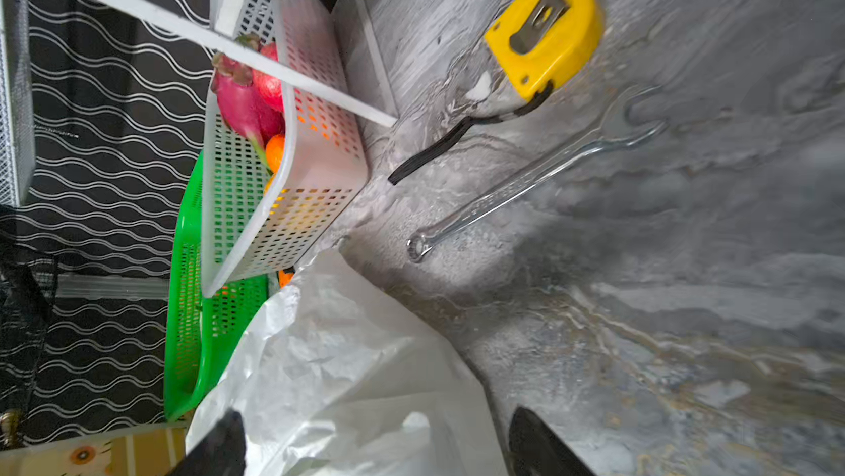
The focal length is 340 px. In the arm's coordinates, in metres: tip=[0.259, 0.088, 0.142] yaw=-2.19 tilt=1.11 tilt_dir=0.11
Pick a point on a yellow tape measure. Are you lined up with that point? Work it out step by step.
Yellow tape measure: pixel (545, 34)
Going straight down, the gripper lands at: (582, 384)
Error right in the picture ≈ 0.018 m (measured parallel to the ground, though from here the point appears left of the landing spot)
Error up in the picture ≈ 0.173 m
Picture right, in the arm's axes = (cos(yaw), sin(yaw)) = (cos(-2.19), sin(-2.19)) = (-0.580, -0.814)
Picture up, in the arm's axes = (-sin(yaw), cos(yaw)) = (0.814, -0.580)
Move = error right · picture right + error up · picture up = 0.018 · (-0.580, -0.814) + 0.173 · (0.814, -0.580) = (0.130, -0.115) m
New position = tip + move = (0.259, 0.088) + (0.130, -0.115) = (0.389, -0.027) m
Distance to move = √(0.130² + (-0.115)²) = 0.174 m
Lined up (within 0.02 m)? 0.174 ≥ 0.02, so no
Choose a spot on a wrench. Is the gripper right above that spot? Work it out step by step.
Wrench: pixel (615, 135)
Going straight down, the gripper lands at: (582, 384)
Error right in the picture ≈ 0.035 m
Error up in the picture ≈ 0.115 m
Picture right, in the arm's axes = (cos(yaw), sin(yaw)) = (cos(-2.19), sin(-2.19)) = (-0.580, -0.814)
Picture up, in the arm's axes = (-sin(yaw), cos(yaw)) = (0.814, -0.580)
Move = error right · picture right + error up · picture up = 0.035 · (-0.580, -0.814) + 0.115 · (0.814, -0.580) = (0.073, -0.095) m
New position = tip + move = (0.259, 0.088) + (0.073, -0.095) = (0.332, -0.007) m
Distance to move = √(0.073² + (-0.095)²) = 0.120 m
Lined up (within 0.02 m)? 0.120 ≥ 0.02, so no
